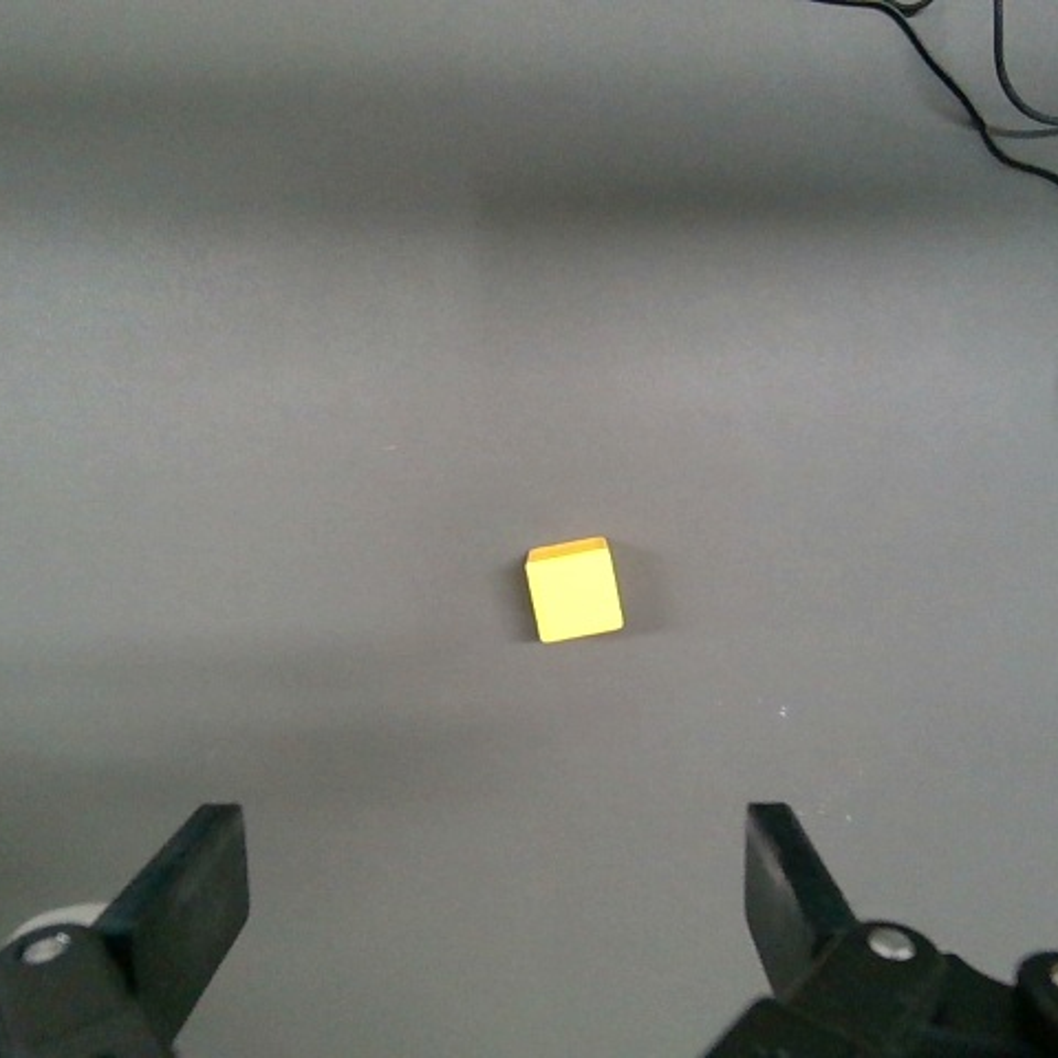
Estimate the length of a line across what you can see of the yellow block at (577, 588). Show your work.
True size ≈ 5.1 cm
Edges: (531, 597), (615, 582)
Apparent size = √((615 - 531)² + (597 - 582)²) = 85 px
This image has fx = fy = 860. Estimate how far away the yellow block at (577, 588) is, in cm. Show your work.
Distance from the camera = focal length × true size / apparent size = 860 × 5.1 / 85 = 51.6 cm
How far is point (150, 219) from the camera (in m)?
0.536
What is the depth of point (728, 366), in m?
0.538
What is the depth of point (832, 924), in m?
0.112
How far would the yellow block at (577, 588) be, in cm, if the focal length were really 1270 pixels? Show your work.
Distance from the camera = focal length × true size / apparent size = 1270 × 5.1 / 85 = 76.2 cm
